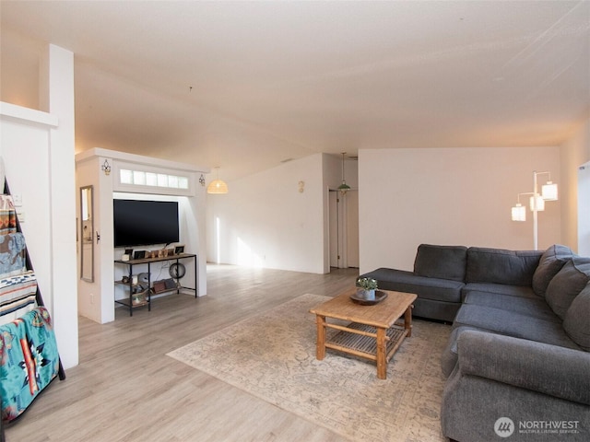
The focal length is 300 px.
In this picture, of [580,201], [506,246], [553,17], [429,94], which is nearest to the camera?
[553,17]

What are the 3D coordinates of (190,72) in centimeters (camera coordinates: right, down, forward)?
(-104, -148, 302)

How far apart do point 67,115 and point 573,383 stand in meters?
3.97

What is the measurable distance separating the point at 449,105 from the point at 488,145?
238cm

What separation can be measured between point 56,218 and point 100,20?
1.64m

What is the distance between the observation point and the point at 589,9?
1760mm

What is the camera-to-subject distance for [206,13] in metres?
2.02

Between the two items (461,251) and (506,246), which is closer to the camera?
(461,251)

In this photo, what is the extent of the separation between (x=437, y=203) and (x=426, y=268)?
6.56ft

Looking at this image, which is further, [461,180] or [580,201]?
[461,180]

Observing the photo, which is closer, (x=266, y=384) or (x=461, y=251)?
(x=266, y=384)

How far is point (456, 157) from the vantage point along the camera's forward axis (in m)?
5.54

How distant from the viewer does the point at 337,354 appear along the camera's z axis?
290 cm

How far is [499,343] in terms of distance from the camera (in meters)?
1.65

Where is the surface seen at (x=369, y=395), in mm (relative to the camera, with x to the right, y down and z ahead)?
(548, 1290, 2240)

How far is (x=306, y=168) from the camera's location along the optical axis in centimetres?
741

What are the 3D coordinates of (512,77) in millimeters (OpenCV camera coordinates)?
(1883, -1243, 2631)

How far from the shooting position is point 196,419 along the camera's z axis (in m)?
2.00

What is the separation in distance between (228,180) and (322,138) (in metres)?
4.16

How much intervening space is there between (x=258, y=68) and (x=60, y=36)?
1.59 metres

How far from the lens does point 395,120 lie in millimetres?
4121

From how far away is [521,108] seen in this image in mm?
3287

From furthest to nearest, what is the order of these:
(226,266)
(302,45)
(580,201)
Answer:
(226,266) > (580,201) > (302,45)
